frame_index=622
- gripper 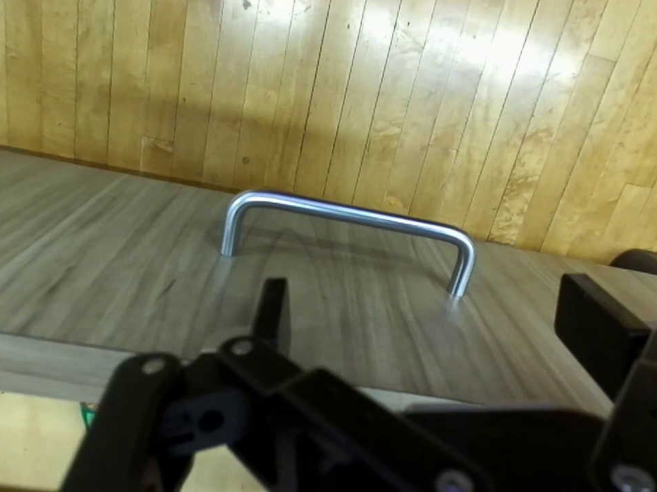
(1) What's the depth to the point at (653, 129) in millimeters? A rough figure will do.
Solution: ~949 mm.
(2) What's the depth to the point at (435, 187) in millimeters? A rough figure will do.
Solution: ~975 mm.
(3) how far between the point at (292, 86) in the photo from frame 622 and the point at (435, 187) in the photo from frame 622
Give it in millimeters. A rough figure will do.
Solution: ~334 mm.
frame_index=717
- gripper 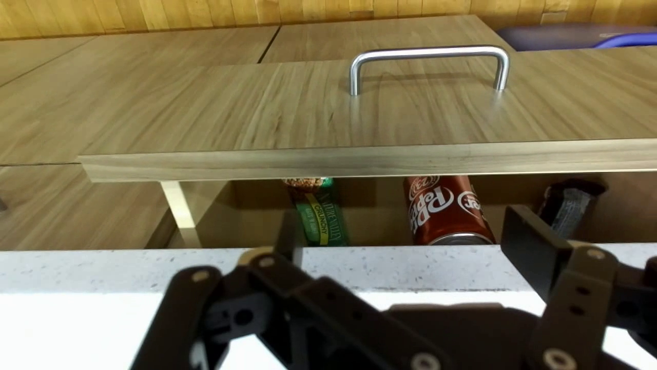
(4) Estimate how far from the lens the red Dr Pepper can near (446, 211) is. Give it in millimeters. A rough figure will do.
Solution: ~272 mm.
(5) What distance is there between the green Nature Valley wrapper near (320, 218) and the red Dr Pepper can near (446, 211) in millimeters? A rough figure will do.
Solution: ~125 mm.
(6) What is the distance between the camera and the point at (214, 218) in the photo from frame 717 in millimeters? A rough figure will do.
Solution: ~316 mm.
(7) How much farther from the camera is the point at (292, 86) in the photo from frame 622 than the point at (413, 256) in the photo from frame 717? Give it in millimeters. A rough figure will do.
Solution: 653 mm.
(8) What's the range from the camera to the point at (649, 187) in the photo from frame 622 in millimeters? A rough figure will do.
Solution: ~997 mm.
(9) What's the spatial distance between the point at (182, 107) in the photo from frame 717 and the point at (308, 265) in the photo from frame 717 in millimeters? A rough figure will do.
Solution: ~142 mm.
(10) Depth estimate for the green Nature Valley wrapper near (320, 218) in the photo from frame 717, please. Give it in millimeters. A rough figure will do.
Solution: ~353 mm.
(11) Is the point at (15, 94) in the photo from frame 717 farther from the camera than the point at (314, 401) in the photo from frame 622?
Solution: Yes.
